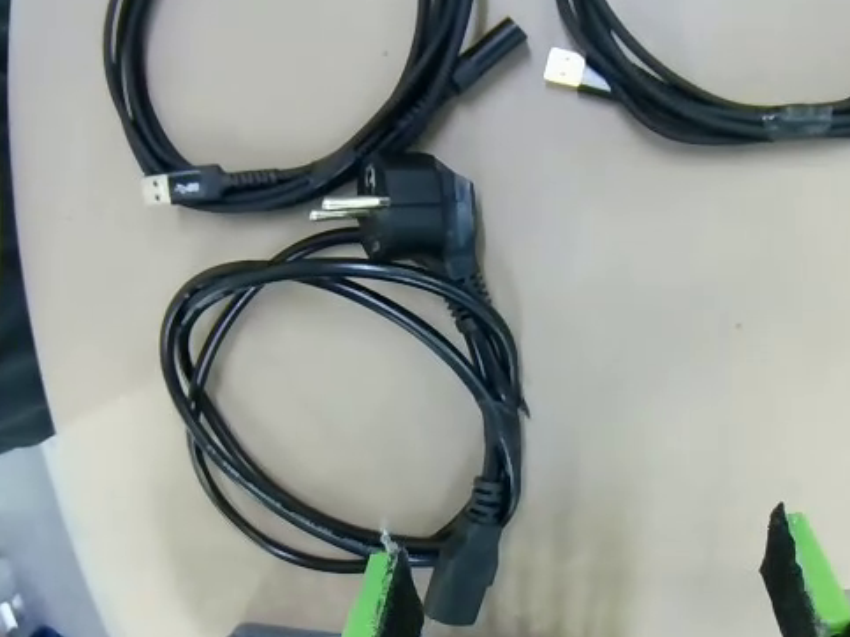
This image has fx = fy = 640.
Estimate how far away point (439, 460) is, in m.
0.265
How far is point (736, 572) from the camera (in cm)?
26.1
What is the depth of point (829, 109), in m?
0.179
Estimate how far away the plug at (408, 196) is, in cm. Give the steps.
Real size: about 3.7 cm
Edges: (390, 260), (421, 154)
Size in pixels = sqrt((421 - 390)^2 + (260 - 154)^2) = 110 px
Distance from the camera = focal length * real size / size in pixels = 640 * 3.7 / 110 = 21.5 cm
